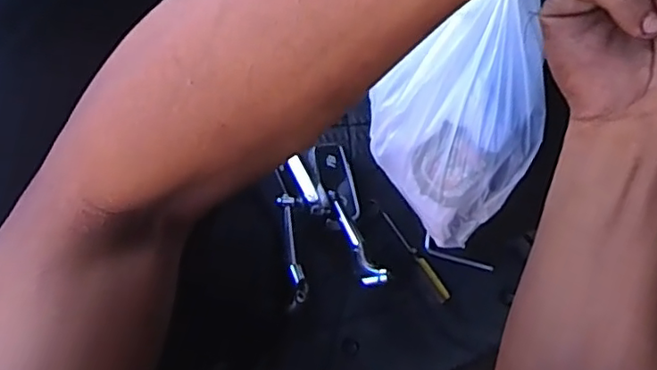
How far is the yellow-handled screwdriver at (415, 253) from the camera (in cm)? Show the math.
Edge pixels: (386, 213), (444, 302)
True size parallel to the image plane ≈ 11.5 cm
Size in the image = √((444 - 386)² + (302 - 213)²) = 106 px
Focal length ≈ 610 px
Depth = focal length · true size / size in the image = 610 · 11.5 / 106 = 66.2 cm
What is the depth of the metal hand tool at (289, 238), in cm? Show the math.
Edge pixels: (283, 165), (299, 306)
True size parallel to the image plane ≈ 14.8 cm
Size in the image = √((299 - 283)² + (306 - 165)²) = 142 px
Depth = focal length · true size / size in the image = 610 · 14.8 / 142 = 63.6 cm
